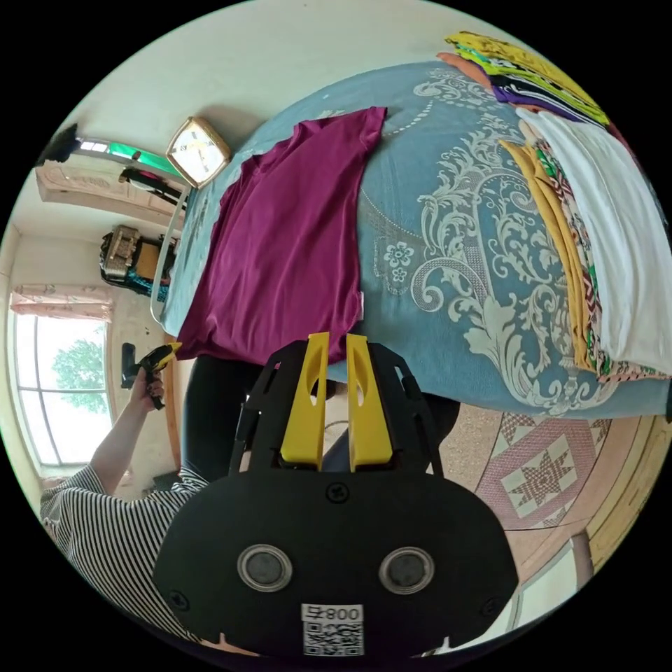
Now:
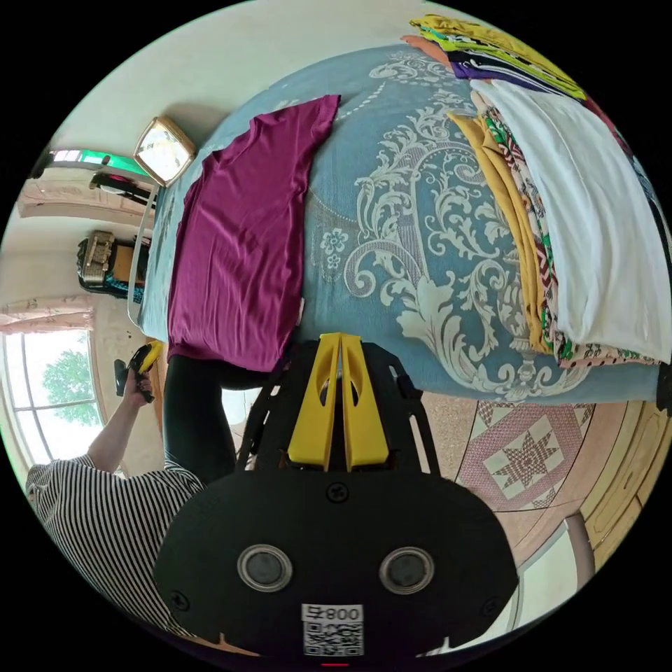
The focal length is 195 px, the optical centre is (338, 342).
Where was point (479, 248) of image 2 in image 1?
[535, 273]
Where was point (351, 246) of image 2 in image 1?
[418, 261]
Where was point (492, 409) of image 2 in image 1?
[515, 428]
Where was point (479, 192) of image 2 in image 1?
[533, 221]
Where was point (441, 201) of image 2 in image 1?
[501, 226]
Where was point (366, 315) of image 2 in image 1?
[434, 329]
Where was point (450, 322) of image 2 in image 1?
[512, 340]
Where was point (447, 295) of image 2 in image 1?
[510, 315]
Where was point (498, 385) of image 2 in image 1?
[546, 399]
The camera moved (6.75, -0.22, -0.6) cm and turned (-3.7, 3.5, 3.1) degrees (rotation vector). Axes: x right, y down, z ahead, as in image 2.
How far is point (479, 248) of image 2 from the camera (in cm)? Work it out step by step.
Same point in image 1: (535, 273)
Lens distortion: too large to triangulate
Depth by eye ≈ 16.8 cm
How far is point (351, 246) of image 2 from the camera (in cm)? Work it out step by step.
Same point in image 1: (418, 261)
Lens distortion: too large to triangulate
Depth by eye ≈ 23.8 cm
